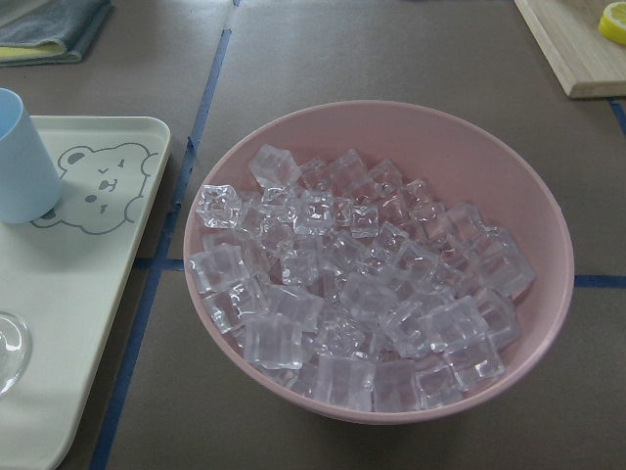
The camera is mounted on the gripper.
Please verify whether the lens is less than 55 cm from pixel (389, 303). yes
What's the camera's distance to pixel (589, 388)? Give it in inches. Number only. 11.1
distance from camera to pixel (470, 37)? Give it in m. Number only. 0.505
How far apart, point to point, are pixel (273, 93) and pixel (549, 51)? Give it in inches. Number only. 11.4
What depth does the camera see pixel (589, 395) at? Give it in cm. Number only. 28.0
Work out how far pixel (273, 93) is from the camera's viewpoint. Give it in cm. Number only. 45.8
